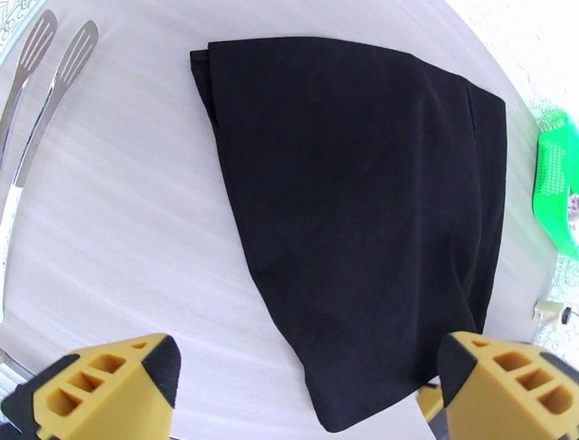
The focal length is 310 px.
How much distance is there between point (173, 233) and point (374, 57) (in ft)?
0.886

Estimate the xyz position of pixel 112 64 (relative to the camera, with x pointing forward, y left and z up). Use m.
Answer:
(0.199, 0.165, 0.129)

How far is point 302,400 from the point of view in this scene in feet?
0.920

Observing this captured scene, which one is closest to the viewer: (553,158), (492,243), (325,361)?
(325,361)

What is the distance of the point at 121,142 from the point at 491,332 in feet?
2.004

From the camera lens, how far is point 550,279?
582 millimetres

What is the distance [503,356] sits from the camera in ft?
0.217

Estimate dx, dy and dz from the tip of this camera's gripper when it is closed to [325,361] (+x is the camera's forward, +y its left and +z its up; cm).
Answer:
(18.9, -2.2, -10.3)

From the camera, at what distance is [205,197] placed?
0.240 m

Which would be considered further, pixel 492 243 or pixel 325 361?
pixel 492 243

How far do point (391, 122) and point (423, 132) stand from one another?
0.051 metres

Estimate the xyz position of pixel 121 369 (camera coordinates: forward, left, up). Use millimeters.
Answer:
(61, 48, -42)

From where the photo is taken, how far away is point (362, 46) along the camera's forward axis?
0.955ft

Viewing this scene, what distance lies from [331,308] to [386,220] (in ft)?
0.347

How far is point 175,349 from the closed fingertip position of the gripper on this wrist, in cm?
4.6

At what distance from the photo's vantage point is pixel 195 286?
23.8 cm

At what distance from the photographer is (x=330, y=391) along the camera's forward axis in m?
0.280

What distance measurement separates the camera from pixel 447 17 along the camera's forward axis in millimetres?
379

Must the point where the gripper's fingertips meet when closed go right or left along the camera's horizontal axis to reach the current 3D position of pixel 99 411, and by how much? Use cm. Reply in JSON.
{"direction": "left", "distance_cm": 5.0}

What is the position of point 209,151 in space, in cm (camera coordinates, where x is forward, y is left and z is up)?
(24.1, 7.6, 5.0)

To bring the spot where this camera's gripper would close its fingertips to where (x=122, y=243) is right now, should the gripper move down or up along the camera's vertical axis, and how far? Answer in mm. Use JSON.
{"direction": "up", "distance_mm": 23}

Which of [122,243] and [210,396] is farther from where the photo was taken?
[210,396]

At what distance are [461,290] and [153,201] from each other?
37.7 cm

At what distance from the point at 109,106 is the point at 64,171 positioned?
2.62 inches

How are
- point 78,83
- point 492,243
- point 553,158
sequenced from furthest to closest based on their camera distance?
point 553,158
point 492,243
point 78,83

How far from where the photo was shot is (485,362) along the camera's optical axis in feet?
0.213

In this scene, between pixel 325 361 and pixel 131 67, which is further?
pixel 325 361
